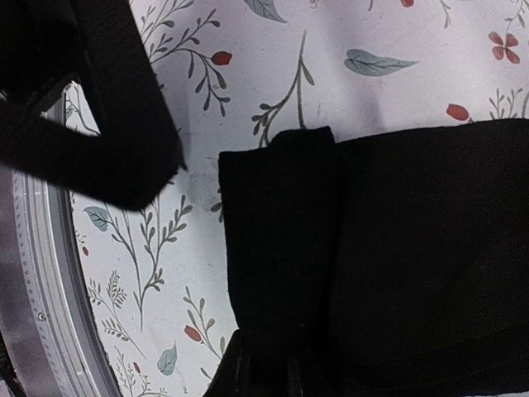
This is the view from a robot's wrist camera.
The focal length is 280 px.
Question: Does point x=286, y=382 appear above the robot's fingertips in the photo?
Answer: No.

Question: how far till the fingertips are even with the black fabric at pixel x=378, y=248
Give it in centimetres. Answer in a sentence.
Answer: Moving straight along its axis, the tool tip reaches the level of the black fabric at pixel x=378, y=248 after 0.7 cm.

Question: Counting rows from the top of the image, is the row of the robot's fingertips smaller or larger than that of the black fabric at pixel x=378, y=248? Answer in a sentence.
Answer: The row number is larger for the robot's fingertips.

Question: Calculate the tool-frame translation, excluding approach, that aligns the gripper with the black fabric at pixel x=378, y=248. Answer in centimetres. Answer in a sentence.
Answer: To line the gripper up with the black fabric at pixel x=378, y=248 in its own frame, it should move 3.5 cm to the right and 3.6 cm up.

